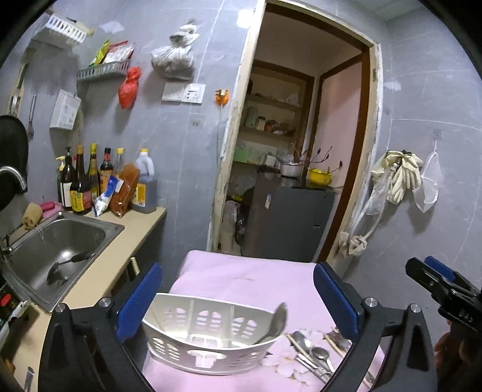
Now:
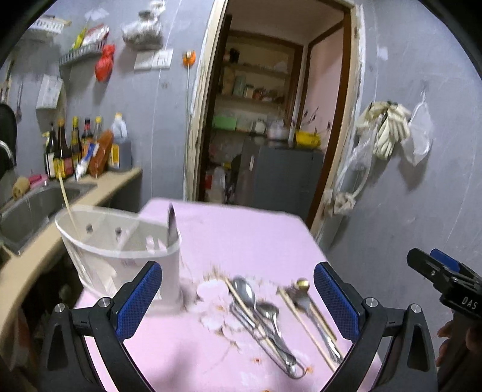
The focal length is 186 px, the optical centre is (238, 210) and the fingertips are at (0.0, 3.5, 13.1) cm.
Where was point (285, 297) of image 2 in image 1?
[330, 341]
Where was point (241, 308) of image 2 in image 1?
[304, 356]
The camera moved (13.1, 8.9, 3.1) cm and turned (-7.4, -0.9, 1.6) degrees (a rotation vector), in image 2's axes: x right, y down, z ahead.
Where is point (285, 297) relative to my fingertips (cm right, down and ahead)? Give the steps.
In image 1: (330, 341)
Lens distortion: too large to triangulate
Estimated depth: about 29.4 cm
Right of the camera: about 8.3 cm
Down from the camera: about 15.2 cm
From the fingertips = (right, down, depth) - fingertips = (8.3, 15.2, 29.4) - (0.0, 3.5, 13.1) = (8.3, 11.7, 16.3) cm
Between the fingers? no
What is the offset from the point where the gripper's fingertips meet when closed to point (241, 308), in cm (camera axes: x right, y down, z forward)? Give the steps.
In image 1: (304, 356)
Lens distortion: too large to triangulate
Estimated depth: about 26.0 cm
Right of the camera: about 0.6 cm
Down from the camera: about 15.1 cm
From the fingertips = (right, down, depth) - fingertips = (0.6, 15.1, 26.0) - (0.0, 3.5, 13.1) = (0.6, 11.6, 12.9) cm
Between the fingers? no
